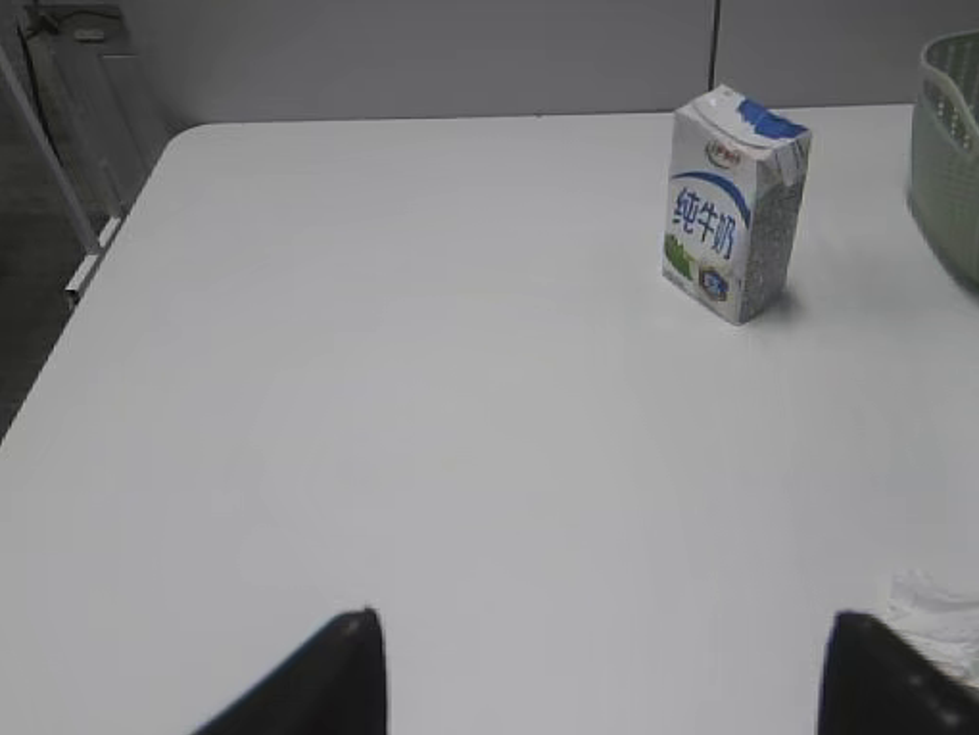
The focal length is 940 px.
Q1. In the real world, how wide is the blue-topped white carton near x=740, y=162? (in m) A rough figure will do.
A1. 0.07 meters

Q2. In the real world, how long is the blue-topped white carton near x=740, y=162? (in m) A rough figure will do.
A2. 0.11 meters

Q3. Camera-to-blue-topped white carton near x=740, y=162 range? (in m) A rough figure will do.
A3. 0.46 meters

